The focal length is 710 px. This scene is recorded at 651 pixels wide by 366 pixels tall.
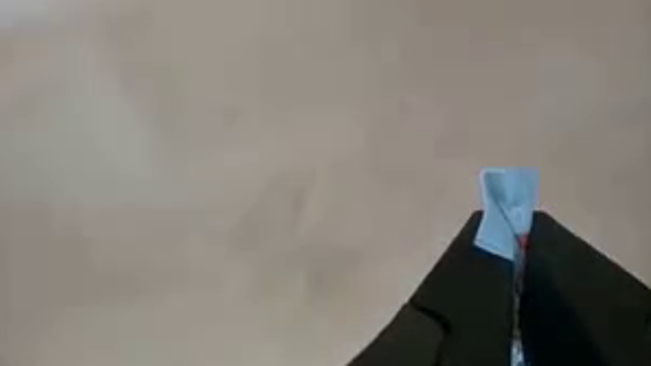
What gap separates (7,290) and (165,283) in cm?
5.6

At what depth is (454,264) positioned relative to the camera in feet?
0.281

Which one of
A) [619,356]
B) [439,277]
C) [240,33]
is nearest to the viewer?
[619,356]

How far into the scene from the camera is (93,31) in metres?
0.225

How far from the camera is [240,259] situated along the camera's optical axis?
256mm

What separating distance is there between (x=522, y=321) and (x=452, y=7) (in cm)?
13.7

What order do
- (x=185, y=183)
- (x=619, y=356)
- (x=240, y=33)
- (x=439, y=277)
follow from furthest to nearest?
1. (x=185, y=183)
2. (x=240, y=33)
3. (x=439, y=277)
4. (x=619, y=356)

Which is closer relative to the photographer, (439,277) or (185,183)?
(439,277)

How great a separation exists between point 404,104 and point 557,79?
4.9 cm

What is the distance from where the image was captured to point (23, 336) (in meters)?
0.284

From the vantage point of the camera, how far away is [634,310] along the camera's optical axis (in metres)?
0.069

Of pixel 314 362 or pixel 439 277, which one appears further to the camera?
pixel 314 362

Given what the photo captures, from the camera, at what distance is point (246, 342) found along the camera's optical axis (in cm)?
27.4

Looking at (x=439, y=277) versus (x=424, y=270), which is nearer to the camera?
(x=439, y=277)

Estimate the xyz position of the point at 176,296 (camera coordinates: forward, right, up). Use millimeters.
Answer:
(267, -51, -40)

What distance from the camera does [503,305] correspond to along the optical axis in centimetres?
7.4

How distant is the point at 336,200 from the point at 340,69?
4.6cm

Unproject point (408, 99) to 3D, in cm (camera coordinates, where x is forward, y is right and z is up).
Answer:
(22.2, 2.7, 2.6)

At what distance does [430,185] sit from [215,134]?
0.234 ft

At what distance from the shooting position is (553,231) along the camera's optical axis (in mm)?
94

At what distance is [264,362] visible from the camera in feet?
0.911

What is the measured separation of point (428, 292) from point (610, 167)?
171 mm

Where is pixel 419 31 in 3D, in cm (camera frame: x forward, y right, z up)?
(21.2, 2.9, 4.6)
